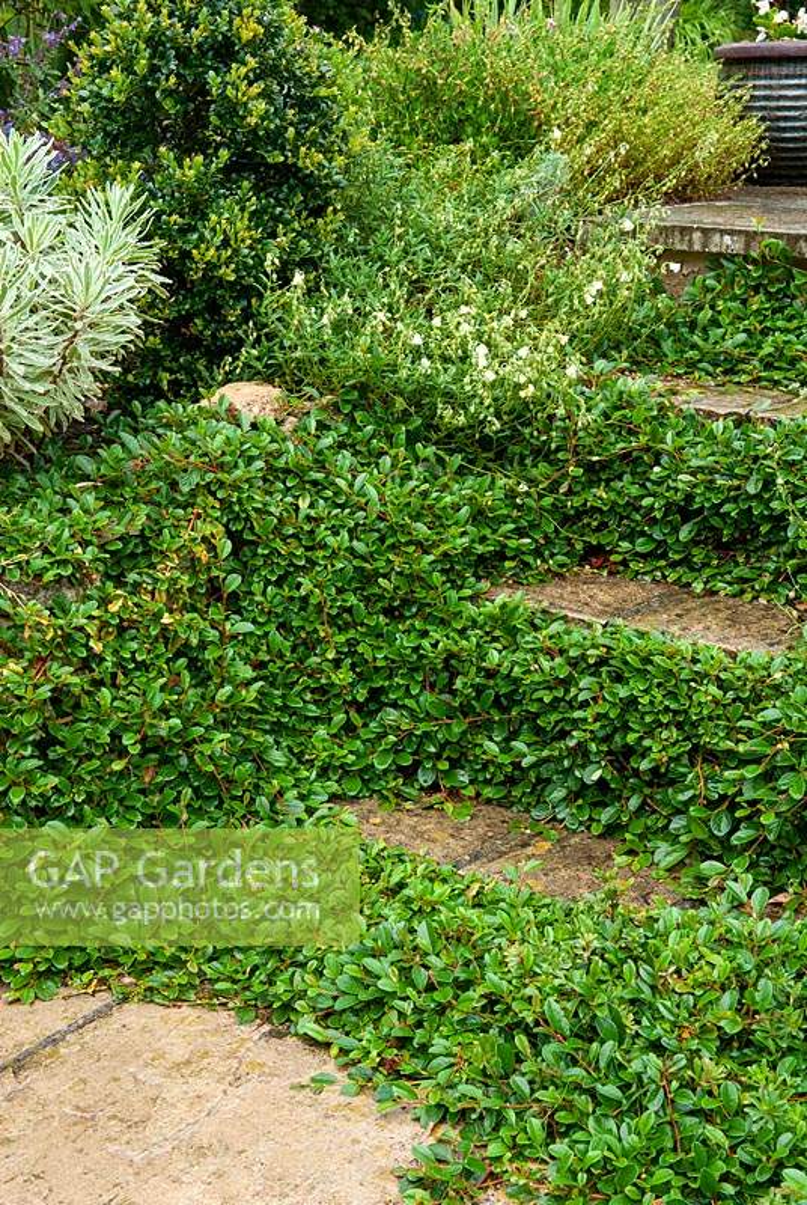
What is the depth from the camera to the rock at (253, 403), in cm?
440.6
